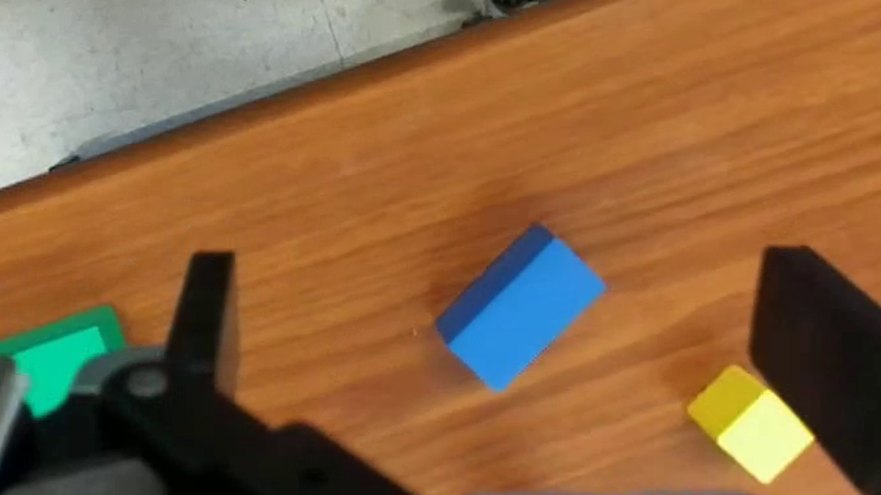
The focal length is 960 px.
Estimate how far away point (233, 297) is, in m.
0.143
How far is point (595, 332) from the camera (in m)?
0.401
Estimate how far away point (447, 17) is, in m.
1.082
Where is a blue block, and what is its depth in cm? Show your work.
Pixel: (520, 306)
Opposite edges: (462, 362), (573, 251)
Apparent size = sqrt((573 - 462)^2 + (362 - 251)^2) = 157 px
Actual size: about 6.0 cm
Depth = focal length * actual size / apparent size = 960 * 6.0 / 157 = 36.7 cm
